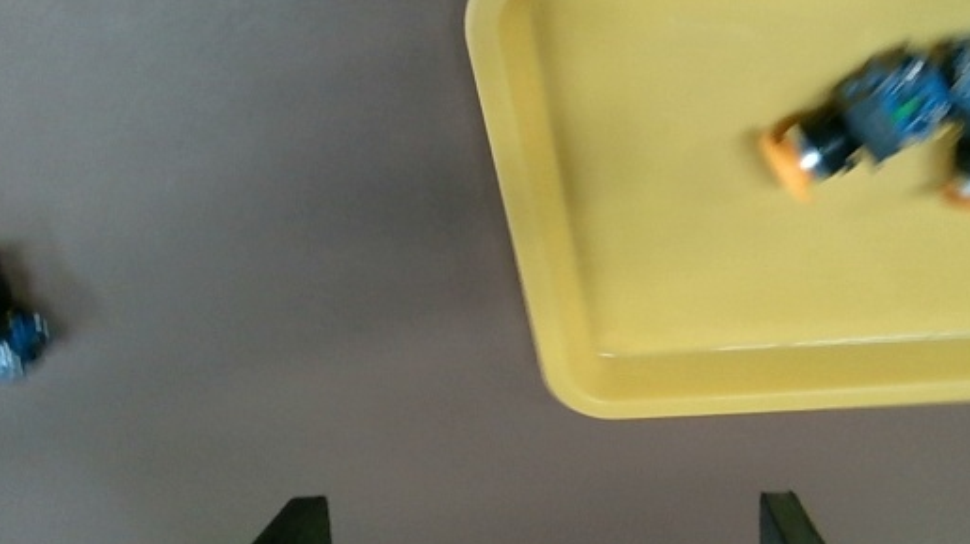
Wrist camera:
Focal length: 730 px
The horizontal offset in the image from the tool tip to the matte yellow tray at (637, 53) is 33 mm right.
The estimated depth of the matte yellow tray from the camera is 346 mm.
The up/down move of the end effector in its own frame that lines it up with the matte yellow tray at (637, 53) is 126 mm up.
